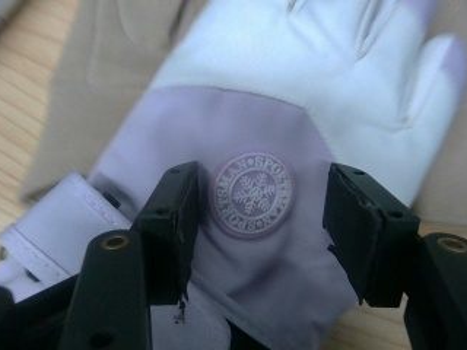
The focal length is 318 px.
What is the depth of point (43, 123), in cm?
14.8
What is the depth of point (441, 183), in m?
0.141
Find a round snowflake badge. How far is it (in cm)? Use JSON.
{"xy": [254, 194], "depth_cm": 10.4}
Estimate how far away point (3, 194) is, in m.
0.136
